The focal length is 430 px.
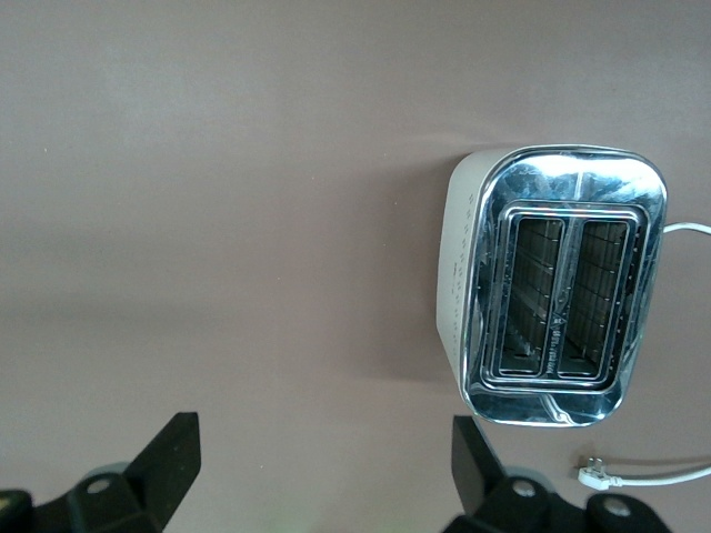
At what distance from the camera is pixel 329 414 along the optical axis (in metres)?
0.593

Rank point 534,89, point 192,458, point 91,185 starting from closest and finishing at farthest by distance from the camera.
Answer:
point 192,458, point 534,89, point 91,185

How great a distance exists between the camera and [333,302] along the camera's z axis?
21.76 inches

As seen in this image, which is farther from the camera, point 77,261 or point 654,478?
point 654,478

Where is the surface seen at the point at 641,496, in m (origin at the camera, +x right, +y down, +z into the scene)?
(0.406, 0.328, 0.610)

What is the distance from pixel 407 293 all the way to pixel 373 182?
145 mm

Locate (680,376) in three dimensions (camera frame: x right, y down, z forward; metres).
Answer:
(0.427, 0.144, 0.565)

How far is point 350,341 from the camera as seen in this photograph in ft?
1.855

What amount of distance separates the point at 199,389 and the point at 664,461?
25.85 inches

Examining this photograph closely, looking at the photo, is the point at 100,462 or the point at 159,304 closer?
the point at 159,304

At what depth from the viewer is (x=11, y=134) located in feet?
1.677

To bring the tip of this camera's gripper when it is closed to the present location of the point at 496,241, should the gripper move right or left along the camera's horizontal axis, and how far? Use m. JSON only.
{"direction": "right", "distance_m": 0.122}

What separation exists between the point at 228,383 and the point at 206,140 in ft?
1.046

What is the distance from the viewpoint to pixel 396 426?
0.596 m

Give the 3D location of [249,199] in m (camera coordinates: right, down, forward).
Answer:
(-0.133, -0.084, 0.523)

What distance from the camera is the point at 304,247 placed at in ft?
1.758

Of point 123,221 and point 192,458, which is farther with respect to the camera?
point 123,221

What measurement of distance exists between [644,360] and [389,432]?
0.353 meters

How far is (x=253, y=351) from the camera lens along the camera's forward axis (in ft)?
1.878

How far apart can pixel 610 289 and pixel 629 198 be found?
0.080m

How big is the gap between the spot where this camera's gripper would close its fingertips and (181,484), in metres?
0.055

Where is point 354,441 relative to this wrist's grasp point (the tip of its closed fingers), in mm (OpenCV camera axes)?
(6, 184, 439)

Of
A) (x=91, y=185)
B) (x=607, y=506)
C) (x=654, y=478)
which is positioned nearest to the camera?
(x=607, y=506)

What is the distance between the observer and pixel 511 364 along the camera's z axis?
0.387m

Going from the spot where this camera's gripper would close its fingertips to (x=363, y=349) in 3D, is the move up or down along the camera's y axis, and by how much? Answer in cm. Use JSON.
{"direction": "down", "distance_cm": 4.7}

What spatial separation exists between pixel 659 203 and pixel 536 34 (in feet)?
0.821

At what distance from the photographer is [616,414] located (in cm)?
58.1
